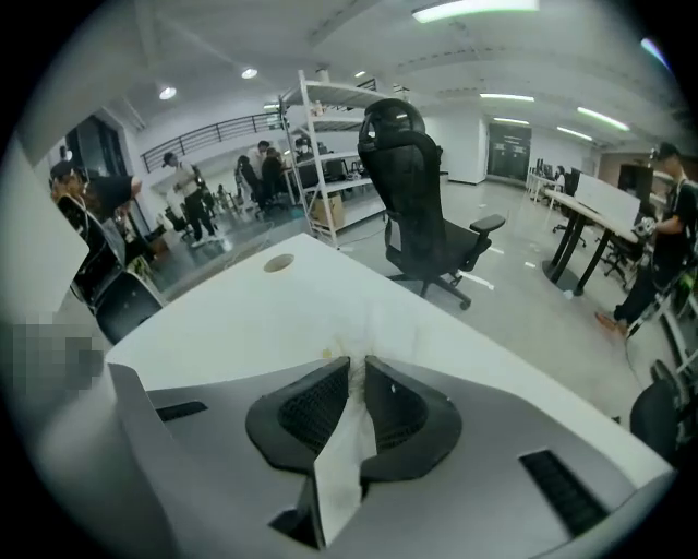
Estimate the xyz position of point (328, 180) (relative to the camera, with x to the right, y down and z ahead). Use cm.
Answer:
(-40.6, -143.5, 218.6)

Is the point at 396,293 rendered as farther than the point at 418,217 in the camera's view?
No

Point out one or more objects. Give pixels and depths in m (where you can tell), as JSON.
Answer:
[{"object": "black office chair", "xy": [420, 197], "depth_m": 0.534}, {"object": "white tissue", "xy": [343, 464]}]

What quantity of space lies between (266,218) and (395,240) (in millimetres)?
2650

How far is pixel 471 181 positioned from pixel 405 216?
5.600 m

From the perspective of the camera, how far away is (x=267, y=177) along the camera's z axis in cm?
269.2

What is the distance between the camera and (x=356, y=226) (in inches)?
93.60

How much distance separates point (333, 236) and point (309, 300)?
6.341ft

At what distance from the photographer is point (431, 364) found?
11.7 cm

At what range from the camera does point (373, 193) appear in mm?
3038

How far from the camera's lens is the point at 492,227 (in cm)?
59.5

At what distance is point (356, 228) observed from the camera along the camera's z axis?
7.618 feet

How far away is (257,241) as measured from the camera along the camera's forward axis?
2.009 metres

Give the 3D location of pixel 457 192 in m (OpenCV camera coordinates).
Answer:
(2.552, -2.187, 3.527)

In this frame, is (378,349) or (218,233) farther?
(218,233)

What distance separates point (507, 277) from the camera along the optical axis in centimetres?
119.4

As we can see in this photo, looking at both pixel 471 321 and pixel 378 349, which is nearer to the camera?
pixel 378 349

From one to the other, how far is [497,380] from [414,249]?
721mm
